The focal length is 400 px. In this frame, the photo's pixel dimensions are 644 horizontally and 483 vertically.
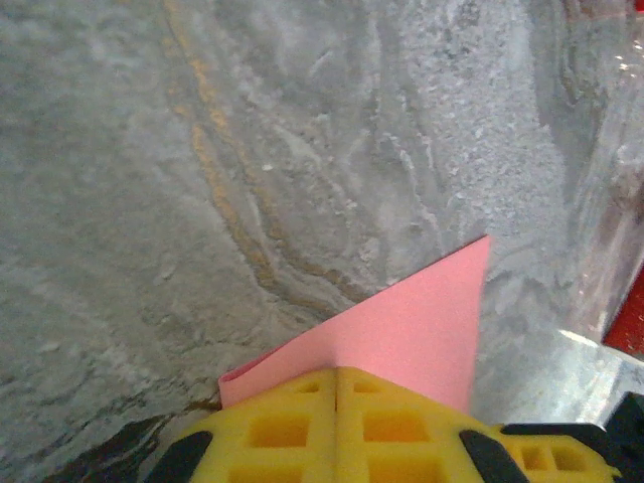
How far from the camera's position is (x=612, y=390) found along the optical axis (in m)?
0.538

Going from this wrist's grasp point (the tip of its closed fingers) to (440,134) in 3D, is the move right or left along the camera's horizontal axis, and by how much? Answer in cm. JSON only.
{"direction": "right", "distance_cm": 2.6}

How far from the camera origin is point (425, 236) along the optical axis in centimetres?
10.4

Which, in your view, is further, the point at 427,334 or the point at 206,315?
the point at 427,334

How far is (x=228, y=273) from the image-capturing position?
6.6cm

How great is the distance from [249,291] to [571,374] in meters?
0.323

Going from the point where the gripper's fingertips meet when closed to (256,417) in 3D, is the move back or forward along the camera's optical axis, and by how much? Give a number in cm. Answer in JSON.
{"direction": "back", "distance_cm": 2.3}

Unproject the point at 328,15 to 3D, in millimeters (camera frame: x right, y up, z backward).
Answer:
(0, 37, -65)

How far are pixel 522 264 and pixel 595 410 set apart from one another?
1.467ft

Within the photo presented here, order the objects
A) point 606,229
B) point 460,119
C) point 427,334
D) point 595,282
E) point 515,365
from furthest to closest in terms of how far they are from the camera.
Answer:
point 595,282
point 606,229
point 515,365
point 427,334
point 460,119

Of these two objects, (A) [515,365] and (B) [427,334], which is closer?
(B) [427,334]

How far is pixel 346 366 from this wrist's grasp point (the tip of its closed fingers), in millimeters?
6

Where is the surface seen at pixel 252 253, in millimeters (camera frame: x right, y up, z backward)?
(-13, -2, -68)

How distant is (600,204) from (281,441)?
0.743ft

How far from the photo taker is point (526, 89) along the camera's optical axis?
0.393 feet

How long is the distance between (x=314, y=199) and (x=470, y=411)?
5.45 inches

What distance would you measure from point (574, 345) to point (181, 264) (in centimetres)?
30.2

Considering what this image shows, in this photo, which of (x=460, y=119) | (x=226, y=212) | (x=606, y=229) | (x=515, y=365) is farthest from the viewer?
(x=606, y=229)

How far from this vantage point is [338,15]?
6.6cm

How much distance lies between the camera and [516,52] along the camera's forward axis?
110 millimetres

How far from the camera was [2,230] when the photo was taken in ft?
0.144

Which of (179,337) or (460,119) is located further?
(460,119)

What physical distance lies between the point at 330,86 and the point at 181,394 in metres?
0.059

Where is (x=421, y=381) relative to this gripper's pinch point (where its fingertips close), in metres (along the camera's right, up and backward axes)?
(0.029, -0.010, -0.034)

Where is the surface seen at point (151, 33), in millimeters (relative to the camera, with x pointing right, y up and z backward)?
(-22, 26, -48)

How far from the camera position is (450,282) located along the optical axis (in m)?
0.121

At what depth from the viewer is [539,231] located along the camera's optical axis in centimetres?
16.3
